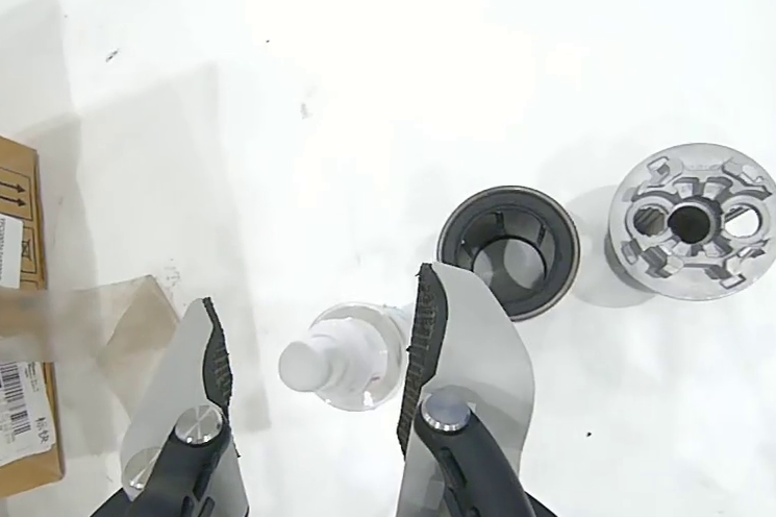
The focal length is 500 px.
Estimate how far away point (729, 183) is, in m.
0.17
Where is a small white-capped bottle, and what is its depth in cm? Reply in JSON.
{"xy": [344, 366], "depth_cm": 15.2}
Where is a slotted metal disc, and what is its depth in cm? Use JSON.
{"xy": [699, 223], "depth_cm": 18.2}
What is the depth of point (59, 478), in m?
0.32
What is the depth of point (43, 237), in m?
0.35
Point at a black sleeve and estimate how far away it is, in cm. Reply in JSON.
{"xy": [508, 249], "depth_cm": 24.4}
